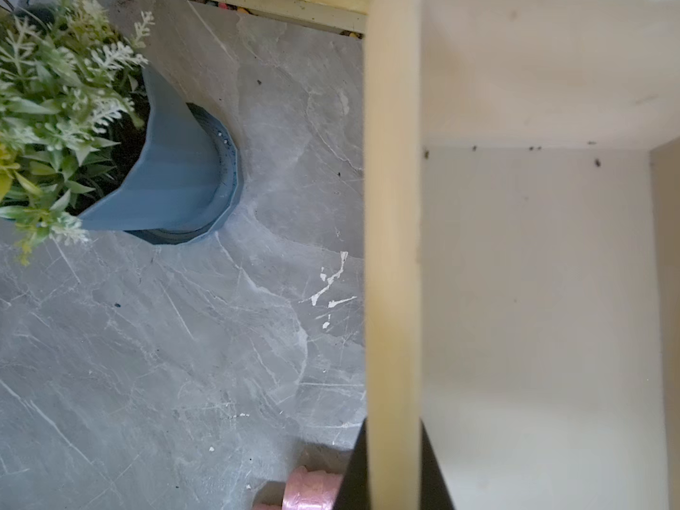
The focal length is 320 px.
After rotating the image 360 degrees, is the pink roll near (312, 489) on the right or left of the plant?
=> right
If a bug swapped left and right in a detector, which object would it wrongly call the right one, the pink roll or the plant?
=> the plant
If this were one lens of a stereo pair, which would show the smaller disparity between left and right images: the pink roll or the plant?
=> the pink roll
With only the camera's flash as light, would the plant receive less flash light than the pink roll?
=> no
